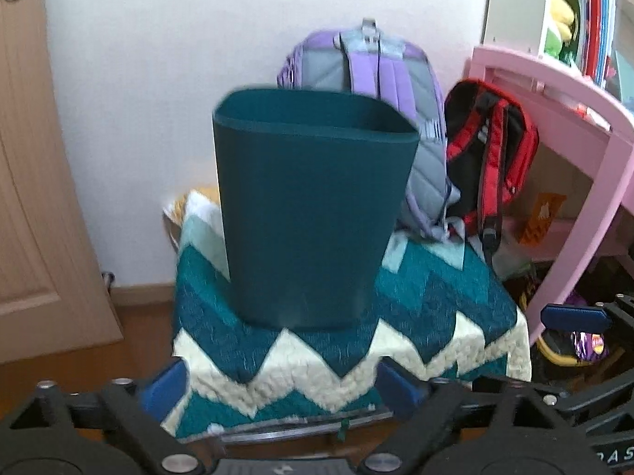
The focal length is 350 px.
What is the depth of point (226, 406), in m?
0.506
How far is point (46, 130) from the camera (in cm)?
50.7
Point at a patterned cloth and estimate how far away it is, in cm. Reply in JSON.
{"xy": [441, 313], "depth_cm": 53.0}
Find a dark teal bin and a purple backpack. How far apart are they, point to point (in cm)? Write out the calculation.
Dark teal bin: at (312, 170), depth ≈ 31.6 cm
Purple backpack: at (366, 61), depth ≈ 55.2 cm
Offset in the image plane ≈ 33.7 cm
Depth offset = 55.2 − 31.6 = 23.6 cm
Total distance = √(offset in the image plane² + depth offset²) = √(33.7² + 23.6²) = 41.1 cm
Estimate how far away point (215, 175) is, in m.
0.801
